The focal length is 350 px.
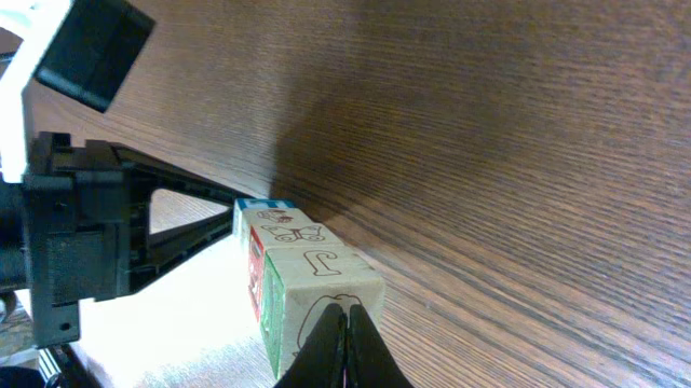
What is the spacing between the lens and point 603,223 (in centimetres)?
12.0

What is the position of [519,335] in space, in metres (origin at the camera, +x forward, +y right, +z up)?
(0.138, 0.070, -0.057)

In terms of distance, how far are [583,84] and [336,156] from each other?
111 millimetres

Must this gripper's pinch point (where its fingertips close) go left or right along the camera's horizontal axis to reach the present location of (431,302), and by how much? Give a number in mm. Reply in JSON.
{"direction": "right", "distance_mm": 41}

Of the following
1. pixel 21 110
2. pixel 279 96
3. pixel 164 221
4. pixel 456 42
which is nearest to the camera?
pixel 21 110

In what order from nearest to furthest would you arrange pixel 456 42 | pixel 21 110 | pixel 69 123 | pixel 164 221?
pixel 21 110 → pixel 456 42 → pixel 164 221 → pixel 69 123

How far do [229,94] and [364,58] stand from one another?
0.357ft

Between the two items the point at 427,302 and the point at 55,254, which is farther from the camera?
the point at 427,302

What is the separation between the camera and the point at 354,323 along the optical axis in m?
0.079

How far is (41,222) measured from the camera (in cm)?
11.4

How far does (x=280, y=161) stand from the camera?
0.694ft

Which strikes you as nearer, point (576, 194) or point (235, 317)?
point (576, 194)

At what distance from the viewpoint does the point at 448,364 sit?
15.6 cm

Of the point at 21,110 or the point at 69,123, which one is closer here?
the point at 21,110

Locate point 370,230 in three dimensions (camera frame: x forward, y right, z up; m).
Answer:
(0.176, 0.014, -0.019)

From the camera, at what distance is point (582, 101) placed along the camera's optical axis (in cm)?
12.2

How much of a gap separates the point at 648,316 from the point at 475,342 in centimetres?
6.0

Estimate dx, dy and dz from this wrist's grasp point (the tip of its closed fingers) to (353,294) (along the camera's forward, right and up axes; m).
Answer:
(0.005, 0.003, 0.006)

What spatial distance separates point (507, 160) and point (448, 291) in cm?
6.2

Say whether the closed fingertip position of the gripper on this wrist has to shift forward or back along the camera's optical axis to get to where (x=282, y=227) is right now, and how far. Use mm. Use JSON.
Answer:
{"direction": "forward", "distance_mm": 48}

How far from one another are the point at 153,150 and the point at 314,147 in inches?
7.27

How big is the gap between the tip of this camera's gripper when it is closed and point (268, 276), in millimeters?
30

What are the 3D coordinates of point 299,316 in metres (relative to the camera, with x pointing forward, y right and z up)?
(0.094, -0.012, -0.033)

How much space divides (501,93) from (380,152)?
5.9 centimetres

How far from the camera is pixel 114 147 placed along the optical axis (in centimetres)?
16.4

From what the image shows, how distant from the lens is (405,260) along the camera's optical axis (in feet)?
0.543

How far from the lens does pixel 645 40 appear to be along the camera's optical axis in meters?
0.111
